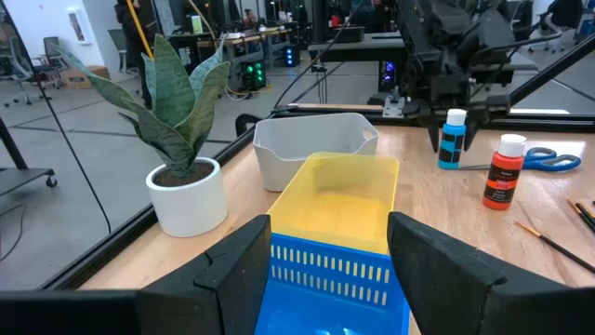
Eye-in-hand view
Prompt: For the blue tray located at <333, 292>, what's the left/right correction for the gripper?
Response: Something like 21 mm right.

Prompt: From the wrist camera view, how far is the blue bottle located at <453, 130> from the fingertips?
Response: Roughly 442 mm.

Prompt: Along the approach axis only, how far from the fingertips to the blue tray located at <333, 292>?
Response: 134 mm ahead.

